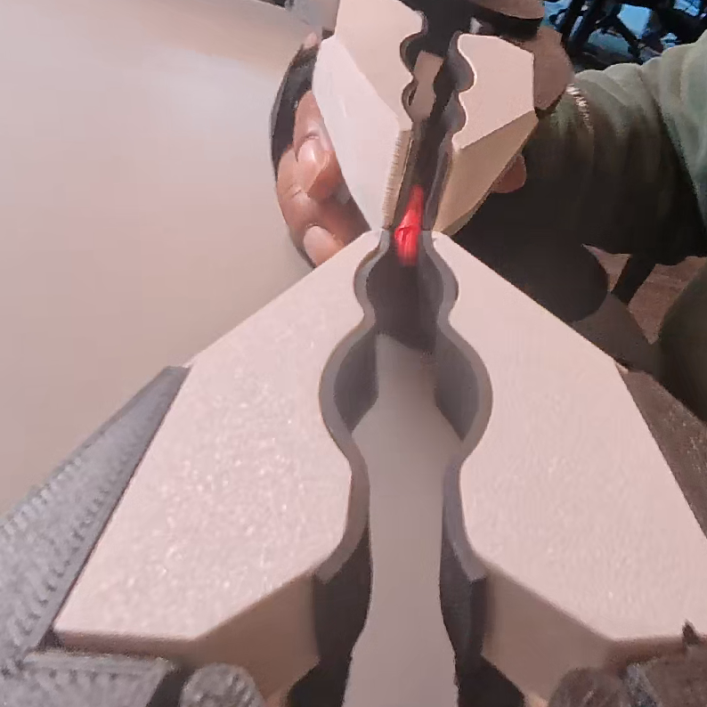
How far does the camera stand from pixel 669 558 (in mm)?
71

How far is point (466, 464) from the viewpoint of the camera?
0.082m

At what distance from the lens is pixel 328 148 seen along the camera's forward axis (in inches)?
7.74

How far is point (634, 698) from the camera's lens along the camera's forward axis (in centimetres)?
6.1

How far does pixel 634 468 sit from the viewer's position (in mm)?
80

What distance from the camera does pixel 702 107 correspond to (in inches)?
15.02

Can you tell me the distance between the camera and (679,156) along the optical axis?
0.403m

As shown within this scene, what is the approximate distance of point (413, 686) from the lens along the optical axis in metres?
0.207
